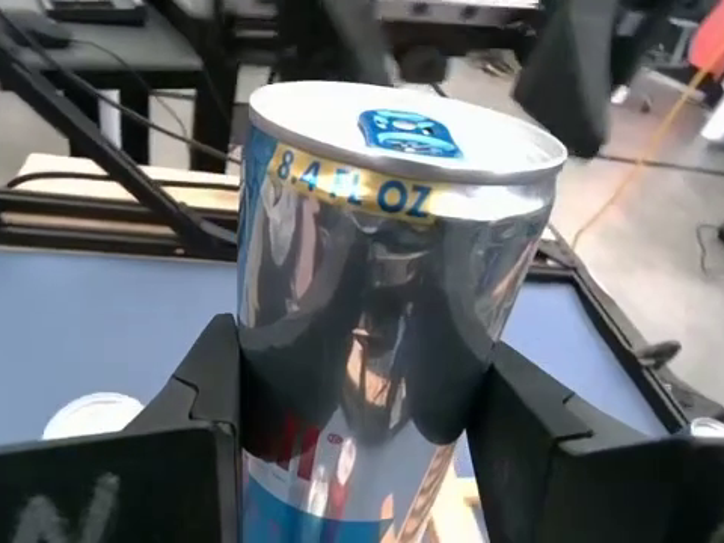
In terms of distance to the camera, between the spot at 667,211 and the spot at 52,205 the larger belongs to the spot at 667,211.
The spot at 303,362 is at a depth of 3 inches.
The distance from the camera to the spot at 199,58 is 31 inches.
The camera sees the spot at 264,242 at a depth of 3 inches.
